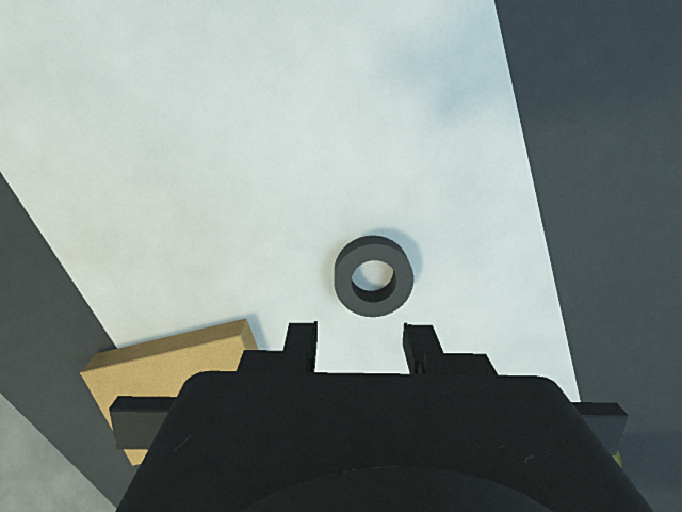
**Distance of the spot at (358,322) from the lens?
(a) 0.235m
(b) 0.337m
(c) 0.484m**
b

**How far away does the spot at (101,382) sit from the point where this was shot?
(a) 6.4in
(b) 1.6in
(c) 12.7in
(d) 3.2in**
c

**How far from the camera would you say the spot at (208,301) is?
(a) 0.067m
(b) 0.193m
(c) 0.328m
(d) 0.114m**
c

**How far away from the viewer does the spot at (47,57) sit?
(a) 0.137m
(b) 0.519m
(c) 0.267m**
c

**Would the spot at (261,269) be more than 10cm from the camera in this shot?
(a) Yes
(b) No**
a

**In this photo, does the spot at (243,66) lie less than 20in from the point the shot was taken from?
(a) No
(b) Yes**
b

